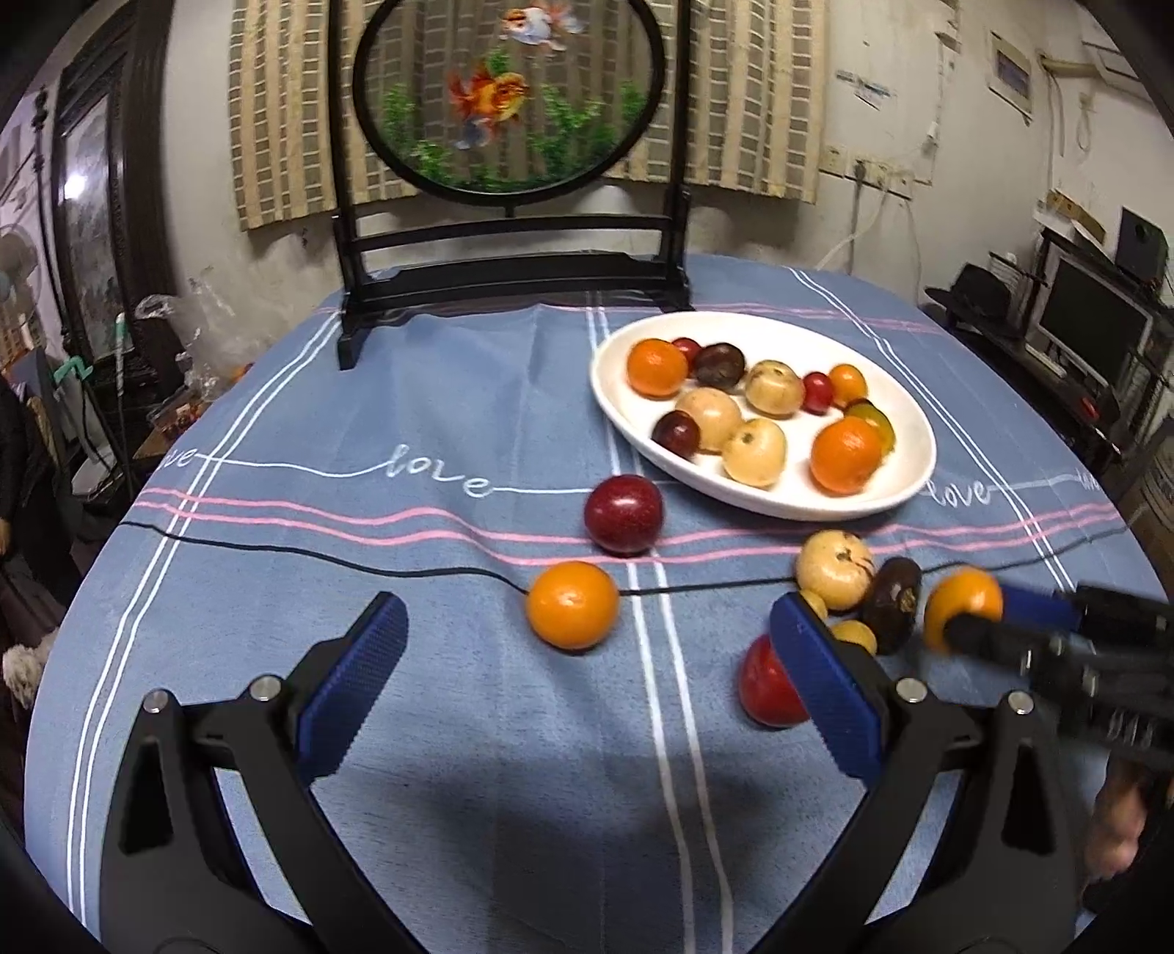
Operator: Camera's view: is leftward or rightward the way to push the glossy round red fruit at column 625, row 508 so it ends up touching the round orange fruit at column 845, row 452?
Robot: rightward
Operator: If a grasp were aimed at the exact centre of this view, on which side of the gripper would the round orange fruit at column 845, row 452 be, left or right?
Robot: right
